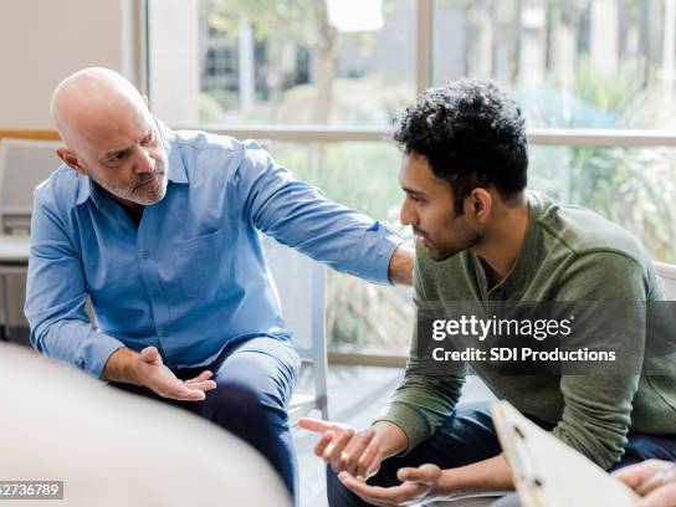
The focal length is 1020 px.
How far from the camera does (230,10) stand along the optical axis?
475 cm

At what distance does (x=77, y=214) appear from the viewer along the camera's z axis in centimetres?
234

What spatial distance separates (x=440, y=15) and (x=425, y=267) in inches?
108

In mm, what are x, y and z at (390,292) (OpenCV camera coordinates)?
(236, 175, 4537)

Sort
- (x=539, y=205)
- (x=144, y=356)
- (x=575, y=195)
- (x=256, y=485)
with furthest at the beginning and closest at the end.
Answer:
(x=575, y=195)
(x=144, y=356)
(x=539, y=205)
(x=256, y=485)

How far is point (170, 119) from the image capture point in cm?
488

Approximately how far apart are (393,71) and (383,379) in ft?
4.49

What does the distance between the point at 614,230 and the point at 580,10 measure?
280 centimetres

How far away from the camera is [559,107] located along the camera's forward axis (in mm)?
4345

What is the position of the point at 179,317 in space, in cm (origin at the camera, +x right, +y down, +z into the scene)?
(-36, 15, 233)

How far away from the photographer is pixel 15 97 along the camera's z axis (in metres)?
4.90

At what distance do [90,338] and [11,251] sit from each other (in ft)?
7.05

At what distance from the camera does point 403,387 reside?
76.4 inches

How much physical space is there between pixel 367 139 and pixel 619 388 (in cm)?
297

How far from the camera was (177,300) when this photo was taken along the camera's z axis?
7.70 ft

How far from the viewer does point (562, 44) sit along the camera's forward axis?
4333mm

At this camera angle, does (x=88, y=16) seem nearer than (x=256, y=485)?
No

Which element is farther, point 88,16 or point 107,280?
point 88,16

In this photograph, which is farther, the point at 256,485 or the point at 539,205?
the point at 539,205

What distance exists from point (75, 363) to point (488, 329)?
3.11 feet

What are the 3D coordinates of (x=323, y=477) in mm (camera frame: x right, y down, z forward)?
(-45, 705, 3192)

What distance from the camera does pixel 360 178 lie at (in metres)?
4.57

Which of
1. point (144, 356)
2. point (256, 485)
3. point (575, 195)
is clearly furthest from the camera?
point (575, 195)
